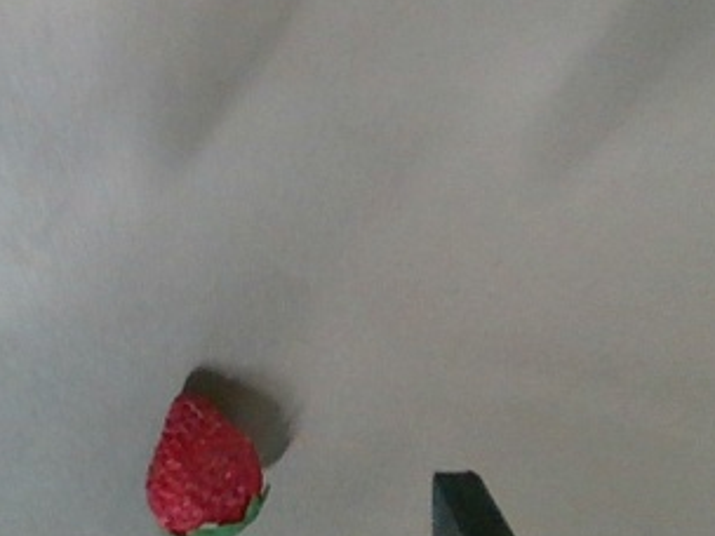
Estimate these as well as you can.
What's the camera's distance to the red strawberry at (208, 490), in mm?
Approximately 219 mm
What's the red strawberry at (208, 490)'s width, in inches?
Approximately 1.1 in
